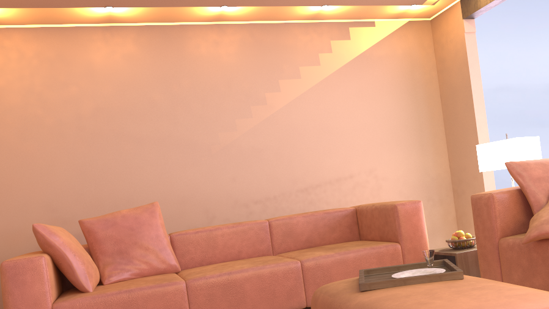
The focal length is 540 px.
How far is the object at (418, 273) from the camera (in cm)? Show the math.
Edge pixels: (392, 275), (445, 269)
True size: about 24.2 cm
Size in the image = sqrt((445 - 392)^2 + (275 - 269)^2) = 53 px
Distance = focal length * true size / size in the image = 540 * 24.2 / 53 = 246.6 cm
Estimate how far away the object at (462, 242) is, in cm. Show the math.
Edge pixels: (448, 245), (476, 242)
True size: about 20.5 cm
Size in the image = sqrt((476 - 448)^2 + (245 - 242)^2) = 28 px
Distance = focal length * true size / size in the image = 540 * 20.5 / 28 = 395.4 cm
